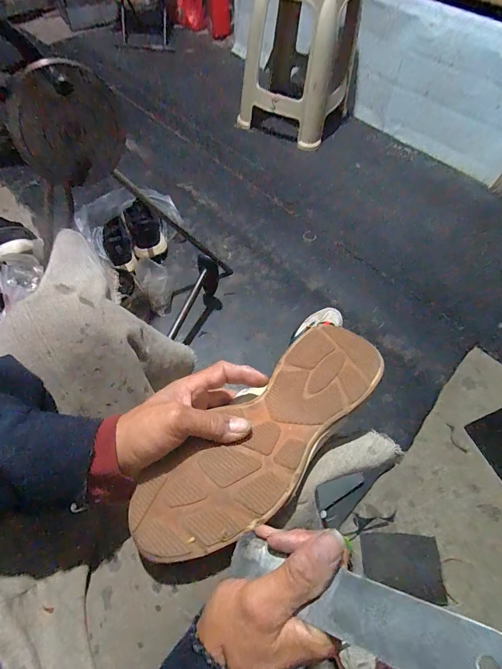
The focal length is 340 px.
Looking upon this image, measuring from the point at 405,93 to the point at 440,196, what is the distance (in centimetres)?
32.4

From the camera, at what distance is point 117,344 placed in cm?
35.4

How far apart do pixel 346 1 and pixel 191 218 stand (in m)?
0.680

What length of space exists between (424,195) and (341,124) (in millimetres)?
357

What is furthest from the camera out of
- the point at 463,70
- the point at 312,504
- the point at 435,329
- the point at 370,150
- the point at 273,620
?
the point at 370,150

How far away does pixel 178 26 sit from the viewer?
141.3 centimetres

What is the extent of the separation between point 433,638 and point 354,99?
1.353 meters

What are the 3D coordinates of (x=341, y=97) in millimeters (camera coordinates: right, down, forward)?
(276, -723, 1131)

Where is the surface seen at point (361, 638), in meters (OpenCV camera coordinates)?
(0.060, 0.168, 0.176)

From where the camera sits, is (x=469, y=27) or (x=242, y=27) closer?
(x=469, y=27)

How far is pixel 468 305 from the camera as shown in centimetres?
91.5

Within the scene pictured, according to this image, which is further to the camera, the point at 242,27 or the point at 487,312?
the point at 242,27

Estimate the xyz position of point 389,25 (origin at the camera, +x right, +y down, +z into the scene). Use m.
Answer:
(0.377, -0.842, 1.031)

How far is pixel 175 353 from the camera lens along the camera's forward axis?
46.6 centimetres

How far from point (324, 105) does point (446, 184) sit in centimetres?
45.6

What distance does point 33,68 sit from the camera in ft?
1.442

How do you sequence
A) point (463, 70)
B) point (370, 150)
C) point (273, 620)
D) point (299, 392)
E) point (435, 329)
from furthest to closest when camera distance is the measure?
point (370, 150) → point (463, 70) → point (435, 329) → point (299, 392) → point (273, 620)

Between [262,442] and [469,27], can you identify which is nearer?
[262,442]

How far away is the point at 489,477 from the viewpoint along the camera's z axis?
0.712 metres

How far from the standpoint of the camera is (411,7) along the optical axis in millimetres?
998

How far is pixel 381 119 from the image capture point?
3.905 ft

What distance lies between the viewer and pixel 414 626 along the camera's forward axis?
0.171 metres

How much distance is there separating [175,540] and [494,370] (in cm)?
86.0
